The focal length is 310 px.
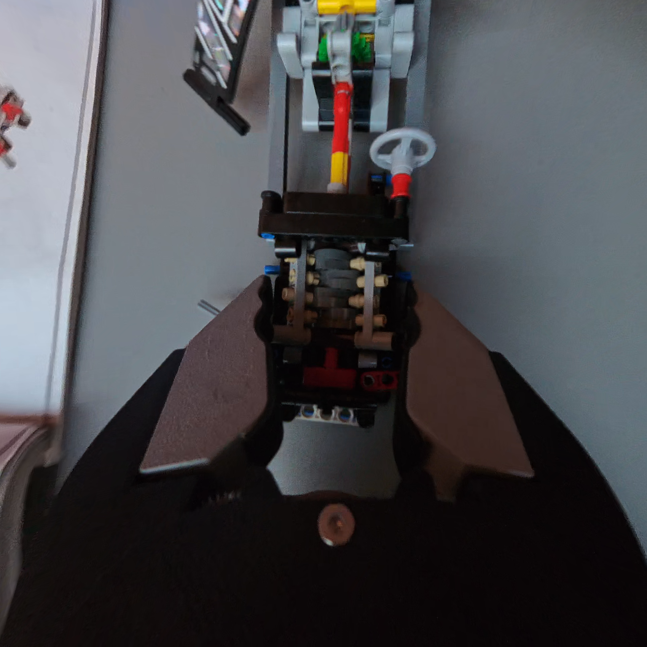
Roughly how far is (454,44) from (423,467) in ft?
0.792

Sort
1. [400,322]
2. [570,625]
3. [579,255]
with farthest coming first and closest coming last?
[579,255] > [400,322] > [570,625]

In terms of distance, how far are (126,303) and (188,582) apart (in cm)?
15.0

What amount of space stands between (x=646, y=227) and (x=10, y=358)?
343mm

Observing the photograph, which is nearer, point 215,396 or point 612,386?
point 215,396

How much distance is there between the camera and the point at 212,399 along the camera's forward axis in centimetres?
7.8

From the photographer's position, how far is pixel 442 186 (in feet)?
0.555

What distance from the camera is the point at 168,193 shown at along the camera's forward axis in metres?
0.171

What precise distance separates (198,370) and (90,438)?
0.110 m

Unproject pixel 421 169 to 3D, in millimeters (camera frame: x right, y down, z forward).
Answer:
(57, -89, 170)

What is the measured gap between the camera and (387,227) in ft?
0.352

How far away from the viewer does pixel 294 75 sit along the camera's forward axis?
5.52 inches

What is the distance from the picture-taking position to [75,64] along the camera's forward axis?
0.583 ft

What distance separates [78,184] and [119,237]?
36 millimetres

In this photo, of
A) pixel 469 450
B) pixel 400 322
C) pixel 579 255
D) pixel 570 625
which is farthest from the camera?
pixel 579 255

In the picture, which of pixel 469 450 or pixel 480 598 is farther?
pixel 469 450

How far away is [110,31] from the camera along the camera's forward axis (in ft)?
0.602

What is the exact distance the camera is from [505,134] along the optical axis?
0.172 metres

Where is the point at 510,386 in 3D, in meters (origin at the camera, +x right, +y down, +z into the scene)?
(0.049, 0.016, 0.078)

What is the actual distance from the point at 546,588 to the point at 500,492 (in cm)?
1.6

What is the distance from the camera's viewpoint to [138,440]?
70mm

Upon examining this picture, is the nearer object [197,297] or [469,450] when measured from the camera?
[469,450]

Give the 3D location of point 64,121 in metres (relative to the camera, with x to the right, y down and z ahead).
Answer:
(-0.143, -0.112, 0.173)
